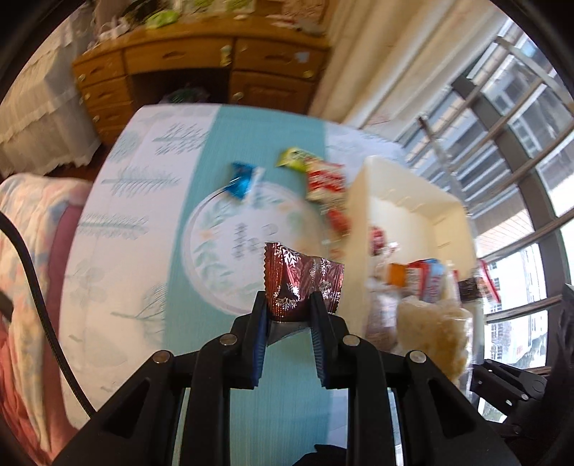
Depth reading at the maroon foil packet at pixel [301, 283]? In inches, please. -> 4.6 in
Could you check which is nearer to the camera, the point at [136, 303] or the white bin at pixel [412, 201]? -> the point at [136, 303]
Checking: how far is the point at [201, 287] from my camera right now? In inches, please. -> 10.7 in
